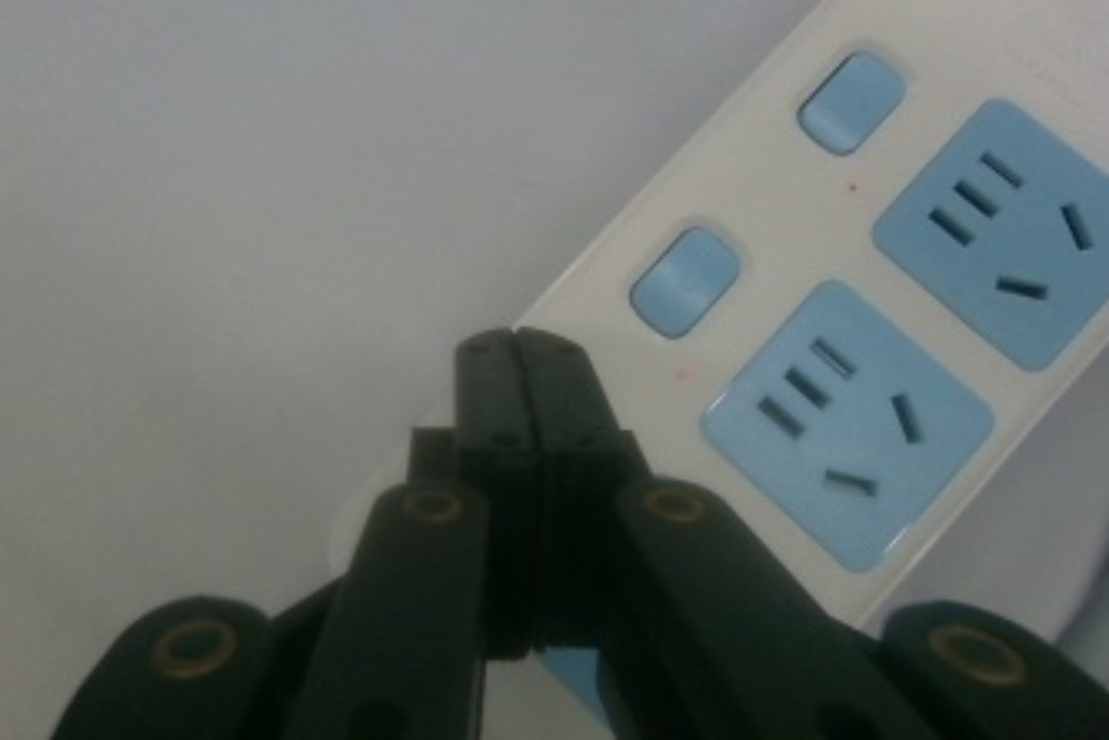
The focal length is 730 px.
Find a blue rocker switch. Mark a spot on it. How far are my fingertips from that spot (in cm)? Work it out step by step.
Where the fingertips would meet: pixel (505, 382), depth ≈ 11.2 cm
Blue rocker switch: pixel (684, 275), depth ≈ 11.9 cm
Ahead = object depth - fingertip depth = 11.9 - 11.2 = 0.7 cm
Right of the fingertips ≈ 3.0 cm
Down from the fingertips ≈ -1.7 cm
Total distance = sqrt(ahead^2 + right^2 + down^2) = sqrt(0.7^2 + 3.0^2 + (-1.7)^2) = 3.5 cm
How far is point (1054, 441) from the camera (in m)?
0.140
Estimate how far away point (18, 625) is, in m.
0.144
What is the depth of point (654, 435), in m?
0.115
